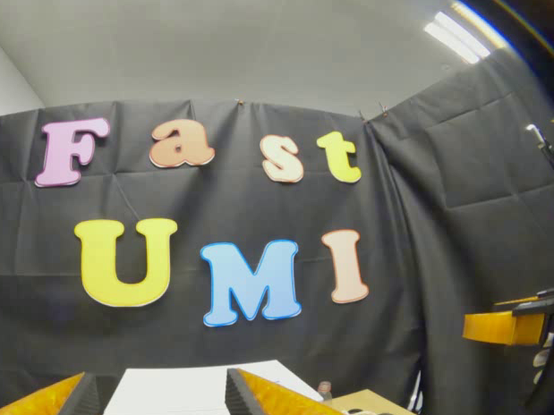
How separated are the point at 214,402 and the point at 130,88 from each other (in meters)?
2.68

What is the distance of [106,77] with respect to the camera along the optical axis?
6.521 feet

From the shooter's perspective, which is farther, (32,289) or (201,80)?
(201,80)

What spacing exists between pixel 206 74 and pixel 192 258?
2.06 m

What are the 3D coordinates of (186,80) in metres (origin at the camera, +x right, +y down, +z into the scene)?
(-0.682, -1.319, 2.278)

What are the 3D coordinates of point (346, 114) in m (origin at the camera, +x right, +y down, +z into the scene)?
(0.502, -0.675, 1.750)

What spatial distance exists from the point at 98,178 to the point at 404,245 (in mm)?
1379

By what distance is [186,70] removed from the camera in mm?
2176

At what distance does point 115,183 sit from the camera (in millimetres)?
913

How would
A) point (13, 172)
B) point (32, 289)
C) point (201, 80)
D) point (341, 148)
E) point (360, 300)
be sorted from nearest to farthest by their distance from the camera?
point (32, 289) → point (13, 172) → point (360, 300) → point (341, 148) → point (201, 80)

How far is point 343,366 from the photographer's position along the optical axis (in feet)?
3.31

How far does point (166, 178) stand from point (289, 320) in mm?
755

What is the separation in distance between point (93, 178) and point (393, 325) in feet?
4.73

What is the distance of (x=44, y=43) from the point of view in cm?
142.2

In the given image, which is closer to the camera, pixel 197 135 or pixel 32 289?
pixel 32 289

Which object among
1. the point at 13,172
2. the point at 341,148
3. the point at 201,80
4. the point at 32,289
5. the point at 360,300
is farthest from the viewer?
the point at 201,80

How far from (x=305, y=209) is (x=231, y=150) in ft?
1.34

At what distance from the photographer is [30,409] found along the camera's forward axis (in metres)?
0.05

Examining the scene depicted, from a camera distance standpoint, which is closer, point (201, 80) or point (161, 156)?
point (161, 156)

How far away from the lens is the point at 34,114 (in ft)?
2.81

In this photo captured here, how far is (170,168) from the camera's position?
1.02 m

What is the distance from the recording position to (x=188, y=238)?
0.95 meters

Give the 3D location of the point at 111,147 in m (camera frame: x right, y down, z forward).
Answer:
(-0.622, -0.294, 0.967)
